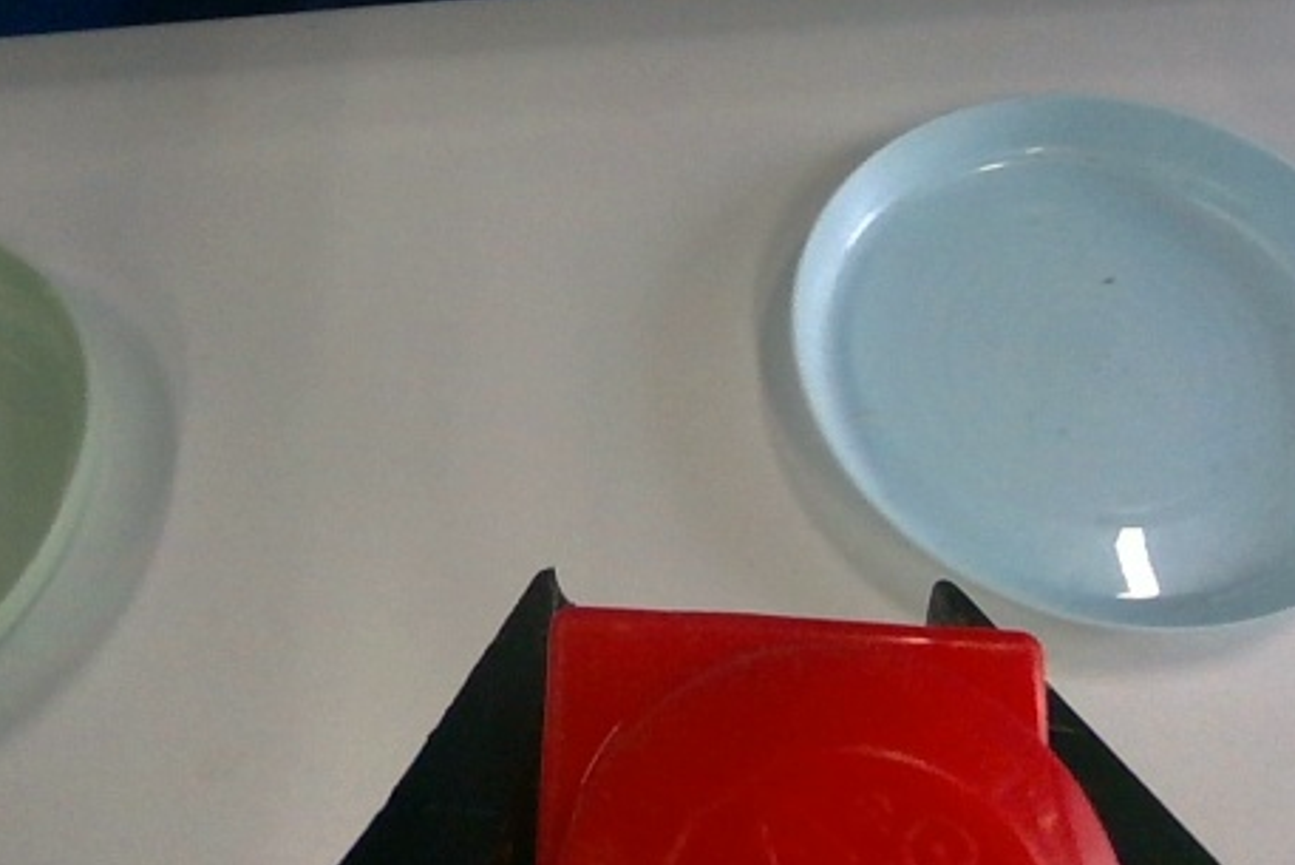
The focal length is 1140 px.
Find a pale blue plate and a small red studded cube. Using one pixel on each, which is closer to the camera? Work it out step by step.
Pale blue plate: pixel (1120, 358), depth ≈ 34.9 cm
Small red studded cube: pixel (803, 826), depth ≈ 6.1 cm
Depths: 6.1 < 34.9
Closer: small red studded cube
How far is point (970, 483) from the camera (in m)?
0.329
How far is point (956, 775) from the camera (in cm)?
6.4
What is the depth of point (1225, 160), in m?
0.379
